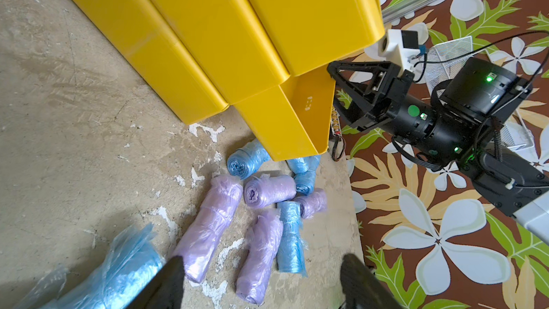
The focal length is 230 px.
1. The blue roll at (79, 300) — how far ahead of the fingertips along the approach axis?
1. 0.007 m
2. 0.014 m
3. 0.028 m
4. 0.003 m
3. 0.028 m
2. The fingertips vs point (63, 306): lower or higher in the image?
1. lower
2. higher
2. higher
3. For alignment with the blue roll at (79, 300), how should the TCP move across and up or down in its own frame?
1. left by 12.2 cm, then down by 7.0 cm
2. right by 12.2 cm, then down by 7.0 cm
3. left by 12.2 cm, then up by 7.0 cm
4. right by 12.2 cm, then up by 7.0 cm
1. left by 12.2 cm, then down by 7.0 cm
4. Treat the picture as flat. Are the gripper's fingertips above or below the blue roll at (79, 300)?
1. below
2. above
2. above
